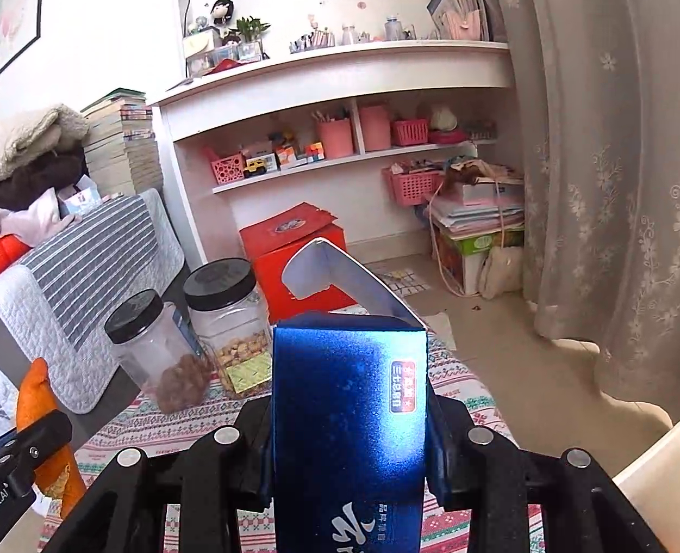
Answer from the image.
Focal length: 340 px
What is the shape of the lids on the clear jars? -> Round and flat
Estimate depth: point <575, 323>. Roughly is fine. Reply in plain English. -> Somewhere near 64 centimeters.
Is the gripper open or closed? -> The gripper is closed around a blue carton.
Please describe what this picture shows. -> The picture shows a gripper holding a blue carton above a patterned cloth with two black-lidded jars and a red box, in a room with white shelves, pink baskets and a floral curtain.
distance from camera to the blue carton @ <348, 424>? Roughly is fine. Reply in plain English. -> That's 8 centimeters.
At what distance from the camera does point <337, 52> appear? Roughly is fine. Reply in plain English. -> It's 60 centimeters away.
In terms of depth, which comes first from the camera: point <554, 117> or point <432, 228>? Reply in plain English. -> I'd say point <554, 117>.
